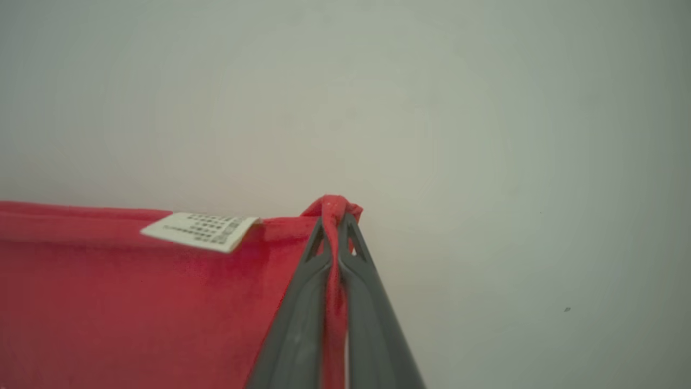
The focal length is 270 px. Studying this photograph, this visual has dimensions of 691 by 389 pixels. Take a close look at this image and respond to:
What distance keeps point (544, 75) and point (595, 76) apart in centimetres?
3.3

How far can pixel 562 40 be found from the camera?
0.532 ft

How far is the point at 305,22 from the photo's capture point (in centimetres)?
16.7

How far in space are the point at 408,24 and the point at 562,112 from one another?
113 millimetres

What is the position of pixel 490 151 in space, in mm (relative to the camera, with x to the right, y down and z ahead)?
(89, -39, 162)

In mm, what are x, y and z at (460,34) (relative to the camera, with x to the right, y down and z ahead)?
(72, -113, 164)

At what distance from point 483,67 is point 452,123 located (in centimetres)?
4.3

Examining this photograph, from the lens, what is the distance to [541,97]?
6.51 inches

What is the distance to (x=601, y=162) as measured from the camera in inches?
6.25

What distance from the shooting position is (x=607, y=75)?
6.35 inches

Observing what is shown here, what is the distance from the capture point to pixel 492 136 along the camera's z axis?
0.536ft

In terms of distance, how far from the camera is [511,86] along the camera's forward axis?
16.6 centimetres

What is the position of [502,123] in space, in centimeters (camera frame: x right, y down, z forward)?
(9.8, -5.7, 16.4)

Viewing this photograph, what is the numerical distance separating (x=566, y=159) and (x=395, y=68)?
4.70 inches

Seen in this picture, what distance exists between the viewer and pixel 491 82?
0.544 feet

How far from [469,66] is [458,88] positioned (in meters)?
0.02

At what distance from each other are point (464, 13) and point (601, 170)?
5.09 inches

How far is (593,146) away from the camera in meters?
0.16
